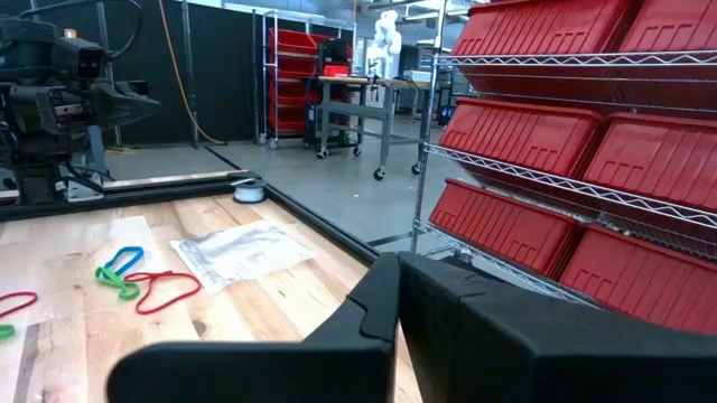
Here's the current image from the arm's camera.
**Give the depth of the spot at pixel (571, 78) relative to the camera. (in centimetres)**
105.7 cm

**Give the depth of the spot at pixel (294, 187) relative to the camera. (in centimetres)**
336.5 cm

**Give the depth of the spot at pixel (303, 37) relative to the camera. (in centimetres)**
475.3 cm

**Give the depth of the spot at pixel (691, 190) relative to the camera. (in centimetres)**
83.1 cm

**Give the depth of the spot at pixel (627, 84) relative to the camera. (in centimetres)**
96.8 cm

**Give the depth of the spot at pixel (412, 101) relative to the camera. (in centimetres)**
513.9 cm

